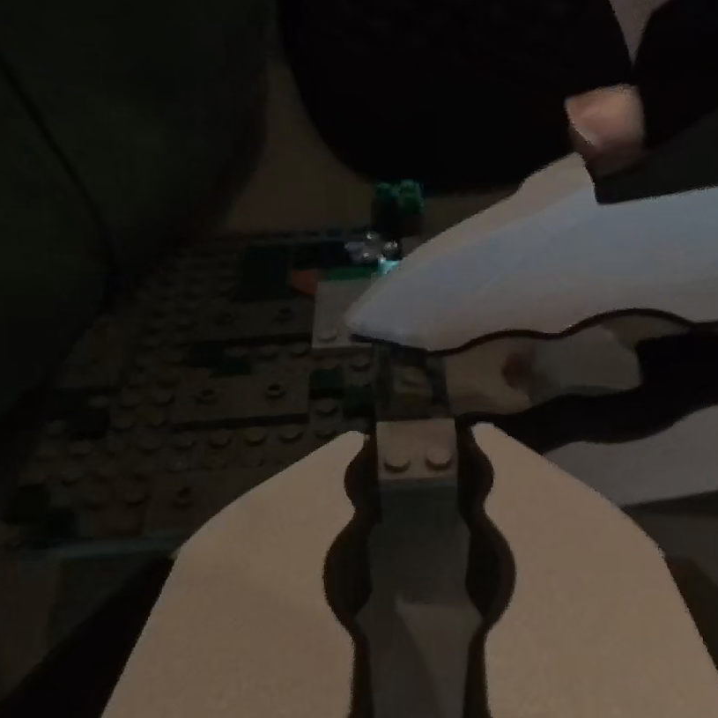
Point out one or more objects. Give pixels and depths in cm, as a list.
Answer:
- lego baseplate [178,372]: 17.8 cm
- grey lego plate [416,459]: 13.4 cm

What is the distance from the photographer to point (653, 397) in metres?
0.156

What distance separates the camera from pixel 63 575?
20.3 centimetres

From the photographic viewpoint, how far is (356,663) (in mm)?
74

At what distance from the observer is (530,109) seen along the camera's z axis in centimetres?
27.9

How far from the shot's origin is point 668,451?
149 millimetres

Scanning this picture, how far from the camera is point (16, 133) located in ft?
0.591
